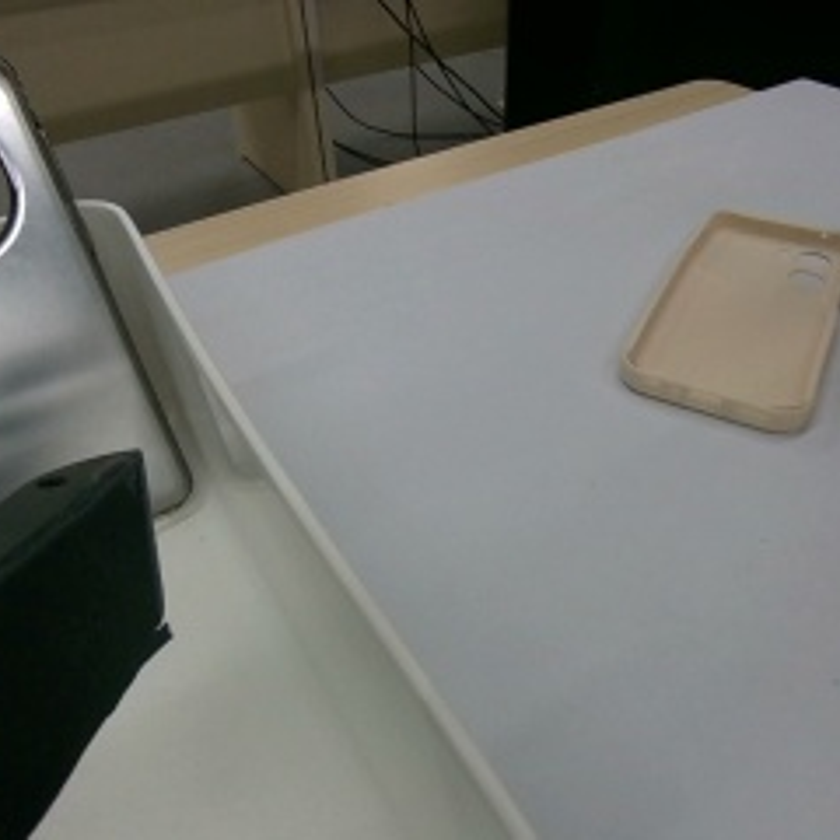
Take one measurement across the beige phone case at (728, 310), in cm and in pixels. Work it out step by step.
Real size ~ 8.2 cm
Opposite edges: (663, 292), (831, 340)
Size in pixels = sqrt((831 - 663)**2 + (340 - 292)**2) = 175 px
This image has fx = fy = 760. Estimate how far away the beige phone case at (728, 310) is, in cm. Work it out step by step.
Distance from the camera = focal length * real size / size in pixels = 760 * 8.2 / 175 = 35.6 cm
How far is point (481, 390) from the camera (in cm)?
33.5
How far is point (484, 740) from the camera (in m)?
0.216
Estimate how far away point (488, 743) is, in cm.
21.5
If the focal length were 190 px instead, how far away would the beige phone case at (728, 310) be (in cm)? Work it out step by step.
Distance from the camera = focal length * real size / size in pixels = 190 * 8.2 / 175 = 8.9 cm
